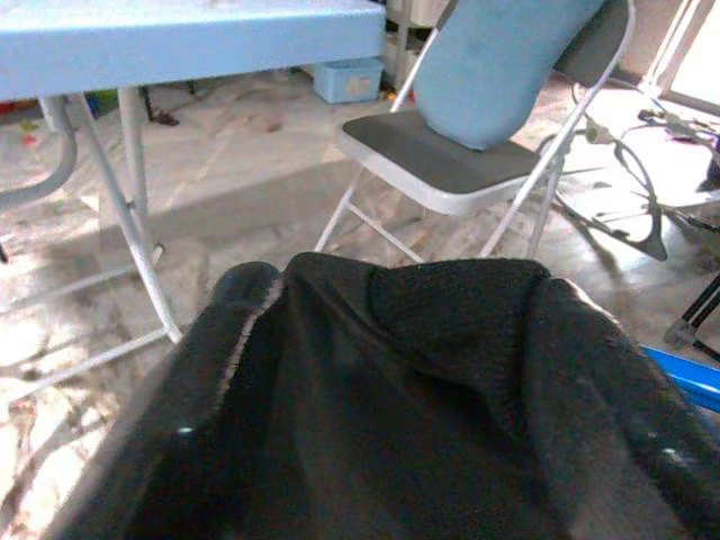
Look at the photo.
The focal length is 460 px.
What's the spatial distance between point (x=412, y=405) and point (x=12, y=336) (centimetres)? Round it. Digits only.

114

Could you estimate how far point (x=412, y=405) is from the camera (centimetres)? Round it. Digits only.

9

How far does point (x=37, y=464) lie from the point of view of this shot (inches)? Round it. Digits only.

30

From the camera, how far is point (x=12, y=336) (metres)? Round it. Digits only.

0.95

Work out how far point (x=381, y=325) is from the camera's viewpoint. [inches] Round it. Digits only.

4

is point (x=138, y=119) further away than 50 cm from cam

Yes

